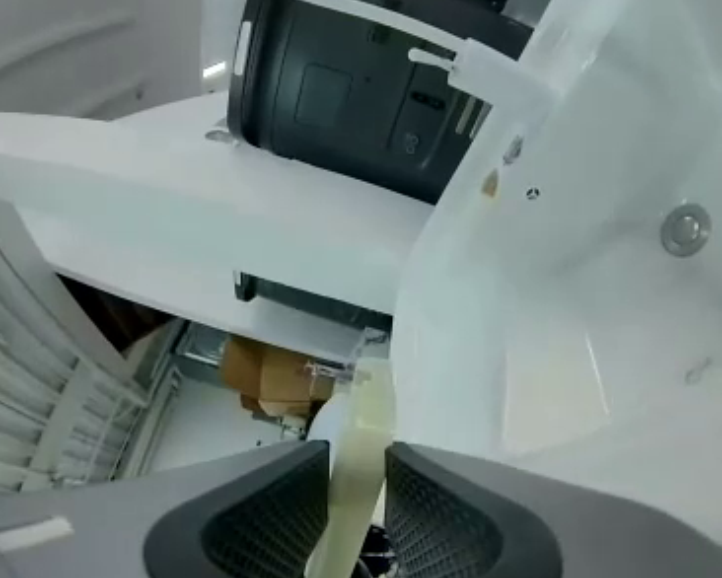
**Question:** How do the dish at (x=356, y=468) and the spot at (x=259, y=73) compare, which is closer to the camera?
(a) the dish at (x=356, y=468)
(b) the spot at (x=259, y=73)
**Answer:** a

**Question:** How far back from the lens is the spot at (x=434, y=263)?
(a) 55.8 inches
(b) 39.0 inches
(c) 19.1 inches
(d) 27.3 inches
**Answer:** c

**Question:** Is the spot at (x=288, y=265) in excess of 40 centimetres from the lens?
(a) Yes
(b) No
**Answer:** a

